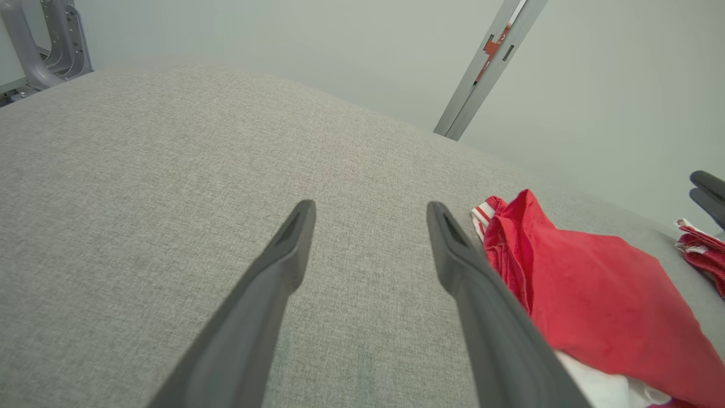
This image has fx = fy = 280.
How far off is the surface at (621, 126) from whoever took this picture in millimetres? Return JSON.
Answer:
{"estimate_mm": 671}
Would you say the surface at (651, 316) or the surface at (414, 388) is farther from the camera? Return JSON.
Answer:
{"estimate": "surface at (651, 316)"}
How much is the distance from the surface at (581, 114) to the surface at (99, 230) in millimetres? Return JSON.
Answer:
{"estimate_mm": 896}
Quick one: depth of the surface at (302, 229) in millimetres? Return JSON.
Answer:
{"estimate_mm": 90}
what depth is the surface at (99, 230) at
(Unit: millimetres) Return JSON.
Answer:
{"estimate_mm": 160}
